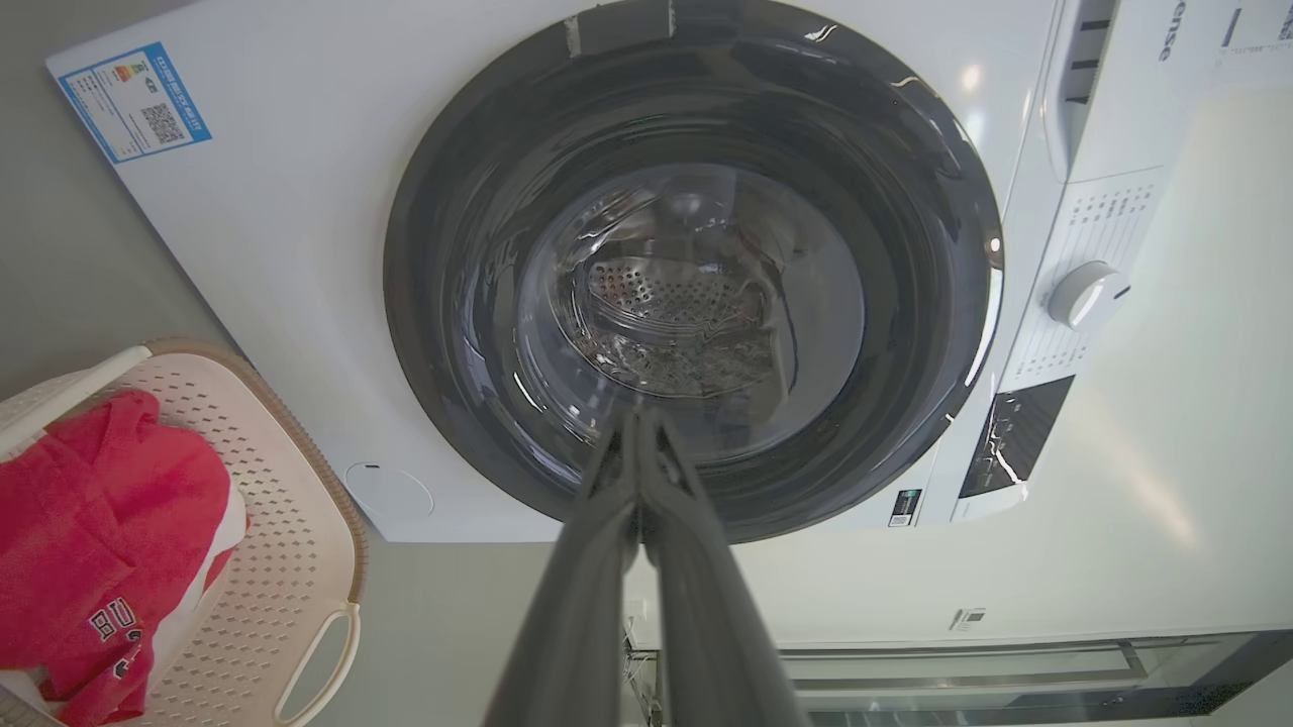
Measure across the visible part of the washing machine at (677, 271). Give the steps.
True span ≈ 78.9 cm
Endpoints: (185, 271), (1131, 271)
Apparent span = 1131 - 185 = 946 px
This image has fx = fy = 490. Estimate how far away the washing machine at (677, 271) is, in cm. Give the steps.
Distance from the camera = focal length * true span / apparent span = 490 * 78.9 / 946 = 40.9 cm
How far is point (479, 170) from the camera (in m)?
0.334
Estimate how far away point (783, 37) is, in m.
0.280
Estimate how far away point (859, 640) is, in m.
1.625
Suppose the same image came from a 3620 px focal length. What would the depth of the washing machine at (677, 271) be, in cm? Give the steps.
Distance from the camera = focal length * true span / apparent span = 3620 * 78.9 / 946 = 301.9 cm
